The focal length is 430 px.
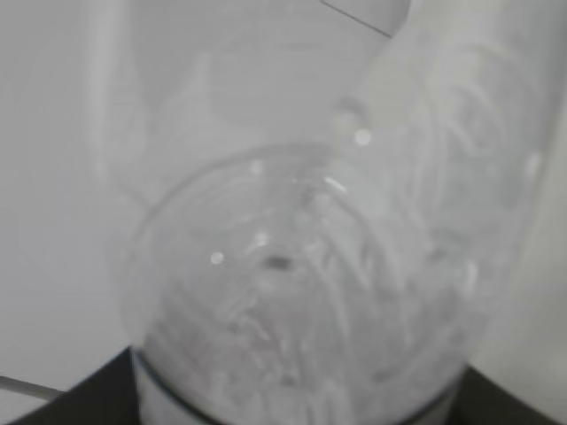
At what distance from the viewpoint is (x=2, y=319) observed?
302 mm

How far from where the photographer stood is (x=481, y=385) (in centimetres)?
7.7

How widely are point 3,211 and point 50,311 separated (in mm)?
78

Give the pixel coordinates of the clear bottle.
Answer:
(300, 291)

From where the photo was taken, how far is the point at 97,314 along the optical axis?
0.314 metres

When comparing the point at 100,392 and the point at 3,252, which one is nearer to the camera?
the point at 100,392

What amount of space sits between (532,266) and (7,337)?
0.324 meters

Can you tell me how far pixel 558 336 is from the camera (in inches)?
6.72

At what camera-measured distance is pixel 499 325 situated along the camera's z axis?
0.201 m

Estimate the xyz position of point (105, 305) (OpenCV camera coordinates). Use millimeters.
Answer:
(-128, 77, 315)

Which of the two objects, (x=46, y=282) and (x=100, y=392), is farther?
(x=46, y=282)

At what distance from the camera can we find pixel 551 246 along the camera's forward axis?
190mm

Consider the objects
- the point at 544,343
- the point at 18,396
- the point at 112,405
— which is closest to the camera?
the point at 112,405

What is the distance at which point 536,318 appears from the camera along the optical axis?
0.183 metres

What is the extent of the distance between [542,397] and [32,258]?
31.3 centimetres

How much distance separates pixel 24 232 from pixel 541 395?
0.319 m

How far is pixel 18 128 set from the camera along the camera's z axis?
0.308 m

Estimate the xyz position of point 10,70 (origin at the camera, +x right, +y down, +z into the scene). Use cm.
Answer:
(-19.2, -8.9, 30.8)
